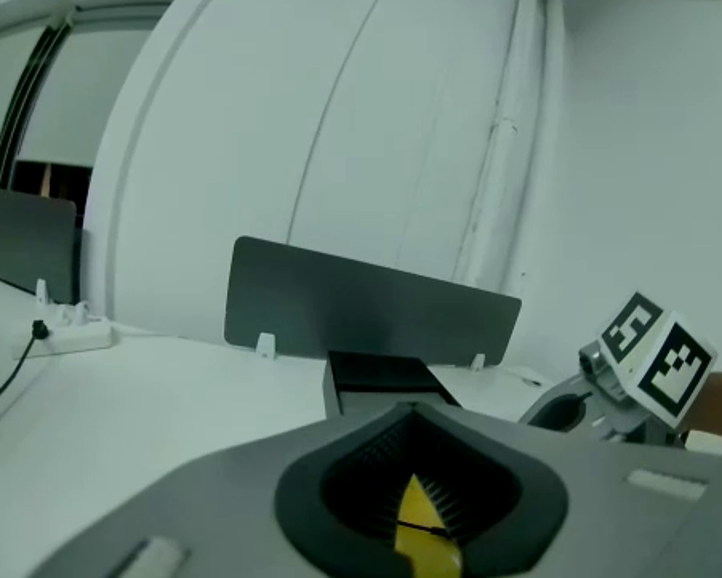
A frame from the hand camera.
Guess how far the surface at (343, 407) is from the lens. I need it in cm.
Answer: ~34.0cm
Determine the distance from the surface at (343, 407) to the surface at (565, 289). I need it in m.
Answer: ~0.879m
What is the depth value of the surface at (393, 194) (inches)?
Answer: ~25.4in
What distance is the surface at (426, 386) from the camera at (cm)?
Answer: ~41.5cm
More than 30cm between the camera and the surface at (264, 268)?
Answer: yes
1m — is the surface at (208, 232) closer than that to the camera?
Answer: yes
